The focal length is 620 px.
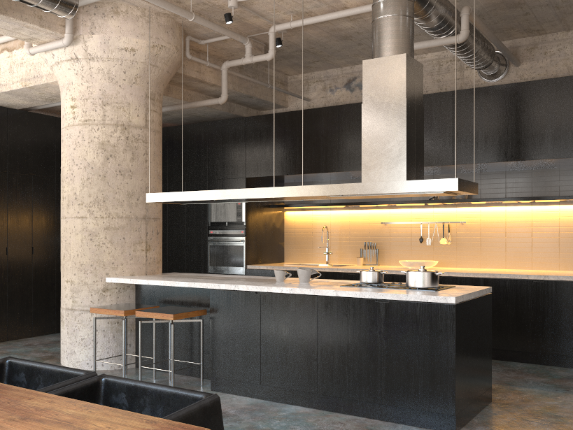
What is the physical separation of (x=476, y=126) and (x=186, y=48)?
132 inches

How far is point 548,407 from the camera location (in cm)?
493

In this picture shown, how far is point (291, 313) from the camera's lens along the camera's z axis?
499 cm

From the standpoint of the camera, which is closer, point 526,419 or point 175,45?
point 526,419

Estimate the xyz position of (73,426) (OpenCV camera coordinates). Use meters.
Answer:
(-0.69, 0.69, 1.98)

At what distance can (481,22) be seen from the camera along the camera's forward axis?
20.4 ft

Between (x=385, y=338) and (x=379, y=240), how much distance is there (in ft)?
13.7

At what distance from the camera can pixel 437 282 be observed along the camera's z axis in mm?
4824

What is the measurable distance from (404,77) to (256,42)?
333 cm

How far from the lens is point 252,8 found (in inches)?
263

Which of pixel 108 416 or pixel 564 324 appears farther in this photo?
pixel 564 324

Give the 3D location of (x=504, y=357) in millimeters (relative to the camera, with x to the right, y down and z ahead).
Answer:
(2372, 1558, 6765)

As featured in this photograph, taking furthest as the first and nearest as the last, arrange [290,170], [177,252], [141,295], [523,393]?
1. [177,252]
2. [290,170]
3. [141,295]
4. [523,393]

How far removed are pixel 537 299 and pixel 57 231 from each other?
6217 millimetres

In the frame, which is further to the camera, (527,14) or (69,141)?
(527,14)

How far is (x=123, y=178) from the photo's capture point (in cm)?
635

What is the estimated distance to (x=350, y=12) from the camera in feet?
21.2

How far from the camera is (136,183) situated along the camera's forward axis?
643cm

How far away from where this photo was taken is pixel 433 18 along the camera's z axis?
5.70 metres

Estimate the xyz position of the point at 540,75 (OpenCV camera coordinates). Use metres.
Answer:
(3.07, -1.68, 7.62)

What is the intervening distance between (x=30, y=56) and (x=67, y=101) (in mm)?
883

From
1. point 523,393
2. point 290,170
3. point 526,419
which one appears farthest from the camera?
point 290,170

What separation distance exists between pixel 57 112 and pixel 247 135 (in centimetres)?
287
